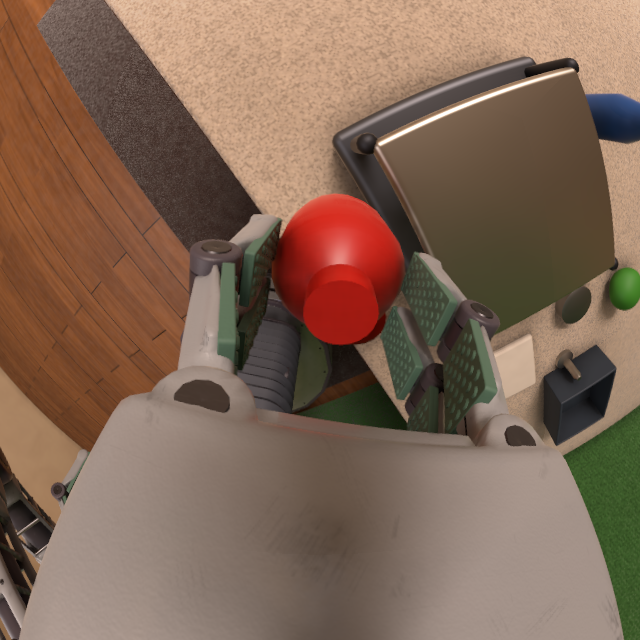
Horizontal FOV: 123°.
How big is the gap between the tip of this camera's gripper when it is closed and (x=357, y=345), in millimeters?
298

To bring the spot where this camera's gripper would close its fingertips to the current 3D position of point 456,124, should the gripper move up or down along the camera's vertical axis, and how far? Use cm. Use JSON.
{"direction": "up", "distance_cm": 12.1}

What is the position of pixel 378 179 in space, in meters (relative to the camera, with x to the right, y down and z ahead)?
(0.052, -0.126, 0.244)

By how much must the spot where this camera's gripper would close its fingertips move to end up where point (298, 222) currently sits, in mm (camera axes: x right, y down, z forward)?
(-17, -33, -4)

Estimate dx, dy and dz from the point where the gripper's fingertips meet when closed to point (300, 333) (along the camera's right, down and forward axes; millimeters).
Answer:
(-73, 55, 872)

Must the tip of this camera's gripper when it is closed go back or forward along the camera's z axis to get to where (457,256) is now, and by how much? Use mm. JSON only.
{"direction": "forward", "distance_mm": 79}

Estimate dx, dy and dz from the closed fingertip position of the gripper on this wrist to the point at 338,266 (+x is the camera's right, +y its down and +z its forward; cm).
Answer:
(0.0, -1.1, -1.6)

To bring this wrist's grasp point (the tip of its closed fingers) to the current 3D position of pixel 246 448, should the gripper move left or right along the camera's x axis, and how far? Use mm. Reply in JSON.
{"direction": "left", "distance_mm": 16}

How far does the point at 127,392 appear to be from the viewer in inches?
64.07

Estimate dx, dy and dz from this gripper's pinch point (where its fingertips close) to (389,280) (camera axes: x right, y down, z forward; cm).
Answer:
(2.2, -0.7, -0.4)

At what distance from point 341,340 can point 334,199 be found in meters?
0.07

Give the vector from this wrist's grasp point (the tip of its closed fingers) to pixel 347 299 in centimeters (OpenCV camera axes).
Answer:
(0.3, 0.2, -2.2)

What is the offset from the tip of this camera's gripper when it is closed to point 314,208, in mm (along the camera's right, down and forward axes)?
(-10, -42, 3)

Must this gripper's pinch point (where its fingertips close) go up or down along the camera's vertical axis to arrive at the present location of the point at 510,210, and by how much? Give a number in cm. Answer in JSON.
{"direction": "up", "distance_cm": 7.4}

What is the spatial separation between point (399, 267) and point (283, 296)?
5.4 centimetres

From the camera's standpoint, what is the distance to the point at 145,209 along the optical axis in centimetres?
101.6

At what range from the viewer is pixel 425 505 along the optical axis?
30mm

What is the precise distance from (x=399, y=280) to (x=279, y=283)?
2.12 inches

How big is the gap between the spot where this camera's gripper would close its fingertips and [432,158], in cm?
12.7

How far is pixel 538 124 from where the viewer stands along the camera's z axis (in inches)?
5.68
